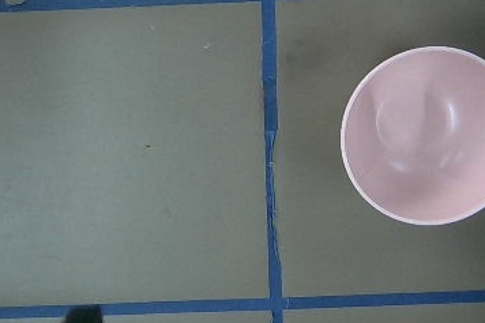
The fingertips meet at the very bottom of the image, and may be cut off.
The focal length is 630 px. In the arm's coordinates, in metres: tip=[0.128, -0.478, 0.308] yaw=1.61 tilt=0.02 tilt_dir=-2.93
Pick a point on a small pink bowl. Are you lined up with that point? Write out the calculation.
Small pink bowl: at (431, 139)
Where the gripper would land: (267, 134)
Gap right in the image: about 0.119 m
Gap up in the image: about -0.007 m
Image right, in the arm's axes = (cos(yaw), sin(yaw)) = (cos(1.61), sin(1.61)) = (-0.039, 0.999)
Image up, in the arm's axes = (-sin(yaw), cos(yaw)) = (-0.999, -0.039)
Move = gap right * image right + gap up * image up = 0.119 * (-0.039, 0.999) + (-0.007) * (-0.999, -0.039) = (0.002, 0.119) m
New position = tip + move = (0.128, -0.478) + (0.002, 0.119) = (0.130, -0.359) m
Length of the move = sqrt(0.002^2 + 0.119^2) = 0.119 m
Lined up (within 0.02 m)? 0.119 >= 0.02, so no
